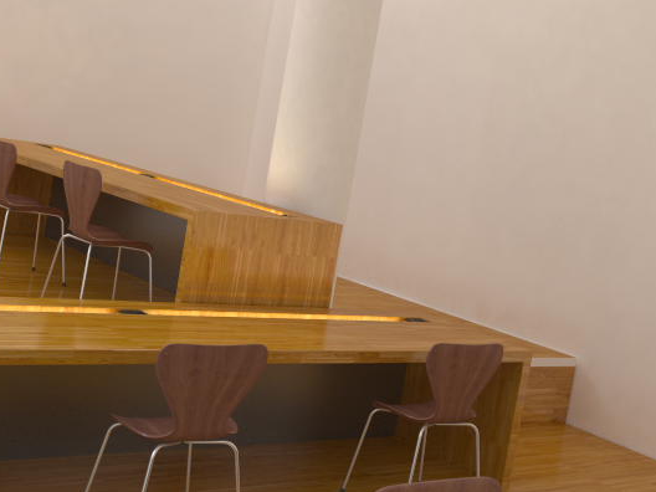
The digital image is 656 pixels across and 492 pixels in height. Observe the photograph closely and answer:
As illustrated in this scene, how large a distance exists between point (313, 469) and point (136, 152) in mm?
4281

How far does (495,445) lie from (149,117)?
14.8ft

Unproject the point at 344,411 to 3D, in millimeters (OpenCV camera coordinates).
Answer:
(80, 760, 5103)

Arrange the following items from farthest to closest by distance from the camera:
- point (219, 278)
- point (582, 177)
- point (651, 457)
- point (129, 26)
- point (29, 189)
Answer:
point (129, 26)
point (29, 189)
point (582, 177)
point (651, 457)
point (219, 278)

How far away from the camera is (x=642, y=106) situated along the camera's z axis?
583cm

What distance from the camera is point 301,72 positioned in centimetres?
537

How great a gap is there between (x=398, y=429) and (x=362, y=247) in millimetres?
2530

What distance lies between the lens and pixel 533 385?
19.4 ft

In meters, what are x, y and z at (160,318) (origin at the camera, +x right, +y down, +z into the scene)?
(-0.61, 0.27, 4.14)

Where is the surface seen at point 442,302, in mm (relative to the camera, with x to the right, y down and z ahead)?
(732, 359, 6992)

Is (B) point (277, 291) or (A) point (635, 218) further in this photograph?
(A) point (635, 218)

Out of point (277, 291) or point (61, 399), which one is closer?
point (61, 399)

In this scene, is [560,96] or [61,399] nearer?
[61,399]

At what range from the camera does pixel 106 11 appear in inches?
315

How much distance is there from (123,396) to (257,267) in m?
0.78

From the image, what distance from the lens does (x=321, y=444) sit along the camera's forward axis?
16.4 ft

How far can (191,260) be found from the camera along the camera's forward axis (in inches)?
179

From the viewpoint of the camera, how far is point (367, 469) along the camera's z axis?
474 centimetres

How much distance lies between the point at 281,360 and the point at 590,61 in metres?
3.12

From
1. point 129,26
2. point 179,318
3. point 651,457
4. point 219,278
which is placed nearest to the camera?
point 179,318

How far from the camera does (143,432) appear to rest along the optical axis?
3.48 m

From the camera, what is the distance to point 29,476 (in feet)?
13.3

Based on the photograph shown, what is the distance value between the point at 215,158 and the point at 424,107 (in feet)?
7.03
